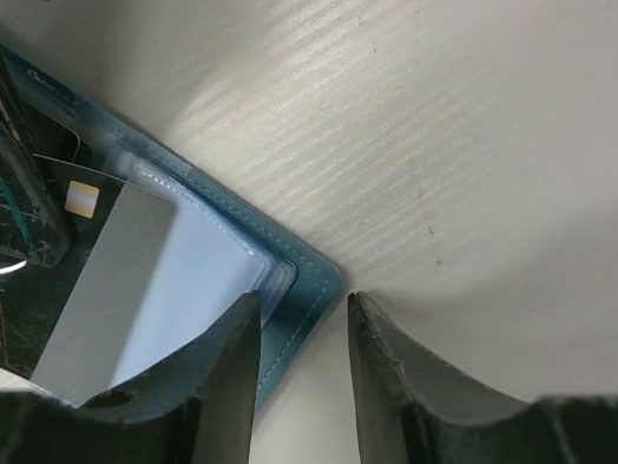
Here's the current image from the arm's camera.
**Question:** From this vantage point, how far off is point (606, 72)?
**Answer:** I'd estimate 12.4 cm.

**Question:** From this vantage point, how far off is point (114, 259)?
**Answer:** I'd estimate 16.2 cm.

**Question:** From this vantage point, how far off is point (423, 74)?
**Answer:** I'd estimate 13.6 cm.

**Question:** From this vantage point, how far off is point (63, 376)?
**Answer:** I'd estimate 17.8 cm.

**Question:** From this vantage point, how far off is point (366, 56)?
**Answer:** I'd estimate 13.8 cm.

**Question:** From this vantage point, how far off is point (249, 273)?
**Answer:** I'd estimate 15.4 cm.

